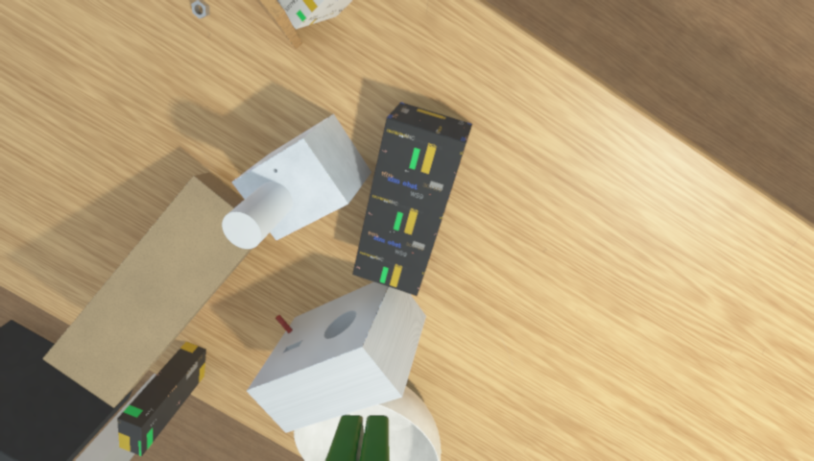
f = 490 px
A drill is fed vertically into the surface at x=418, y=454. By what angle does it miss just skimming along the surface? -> 33°
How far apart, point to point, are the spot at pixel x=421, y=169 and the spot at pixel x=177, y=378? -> 42.8 cm
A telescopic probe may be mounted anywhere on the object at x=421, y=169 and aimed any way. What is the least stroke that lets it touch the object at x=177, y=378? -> 29.8 cm
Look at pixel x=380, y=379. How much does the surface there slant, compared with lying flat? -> 1°
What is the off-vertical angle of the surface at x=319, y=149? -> 0°
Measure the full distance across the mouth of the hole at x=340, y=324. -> 4.0 cm
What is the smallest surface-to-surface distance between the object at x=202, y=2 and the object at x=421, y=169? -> 18.4 cm
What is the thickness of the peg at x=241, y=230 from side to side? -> 3.2 cm
